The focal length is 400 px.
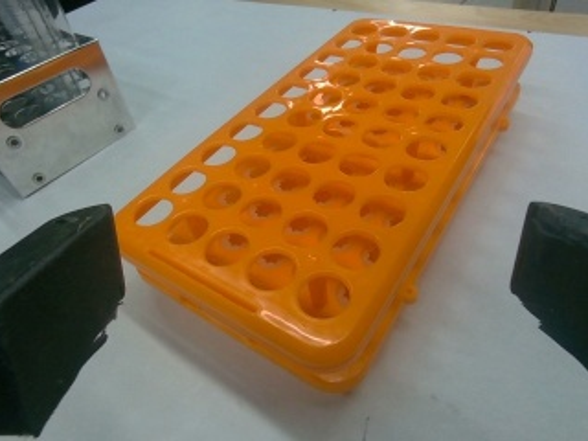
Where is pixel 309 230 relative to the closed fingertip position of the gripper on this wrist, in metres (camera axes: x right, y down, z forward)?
(-0.001, -0.002, 0.053)

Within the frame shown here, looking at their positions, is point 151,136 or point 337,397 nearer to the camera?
point 337,397

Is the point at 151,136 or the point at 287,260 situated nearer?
the point at 287,260

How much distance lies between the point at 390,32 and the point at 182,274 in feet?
0.751

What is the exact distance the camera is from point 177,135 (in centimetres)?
31.2

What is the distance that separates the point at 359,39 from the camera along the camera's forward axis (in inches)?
10.88

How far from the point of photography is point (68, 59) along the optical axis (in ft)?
0.885

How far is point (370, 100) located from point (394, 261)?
111 millimetres

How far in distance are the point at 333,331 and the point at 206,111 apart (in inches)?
10.12

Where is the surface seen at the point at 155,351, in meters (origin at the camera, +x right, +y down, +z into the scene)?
(-0.064, 0.061, 0.184)

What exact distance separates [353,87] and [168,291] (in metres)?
0.150

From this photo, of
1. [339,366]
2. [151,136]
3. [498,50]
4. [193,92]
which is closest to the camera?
[339,366]

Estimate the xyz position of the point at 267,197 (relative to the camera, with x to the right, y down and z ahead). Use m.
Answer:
(-0.012, -0.010, 0.175)

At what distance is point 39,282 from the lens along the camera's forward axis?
6.0 centimetres

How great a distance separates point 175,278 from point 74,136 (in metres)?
0.197

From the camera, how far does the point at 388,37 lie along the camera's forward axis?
0.283m

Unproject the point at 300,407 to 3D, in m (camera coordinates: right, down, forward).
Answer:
(0.003, 0.074, 0.159)

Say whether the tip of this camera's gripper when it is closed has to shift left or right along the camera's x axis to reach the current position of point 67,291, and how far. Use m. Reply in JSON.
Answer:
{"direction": "left", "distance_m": 0.045}

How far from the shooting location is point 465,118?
19.4cm

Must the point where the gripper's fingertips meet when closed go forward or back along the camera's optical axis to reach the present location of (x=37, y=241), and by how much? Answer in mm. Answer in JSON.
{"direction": "back", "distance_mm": 44}

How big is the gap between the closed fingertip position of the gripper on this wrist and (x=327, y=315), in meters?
0.036

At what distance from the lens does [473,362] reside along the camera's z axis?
163 mm

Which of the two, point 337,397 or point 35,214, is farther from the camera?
point 35,214

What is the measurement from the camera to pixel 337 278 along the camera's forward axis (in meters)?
0.142

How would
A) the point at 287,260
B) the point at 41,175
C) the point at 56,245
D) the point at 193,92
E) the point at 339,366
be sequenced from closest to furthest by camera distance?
the point at 56,245
the point at 339,366
the point at 287,260
the point at 41,175
the point at 193,92

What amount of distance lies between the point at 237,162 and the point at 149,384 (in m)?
0.109

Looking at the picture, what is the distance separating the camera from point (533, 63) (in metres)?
0.316
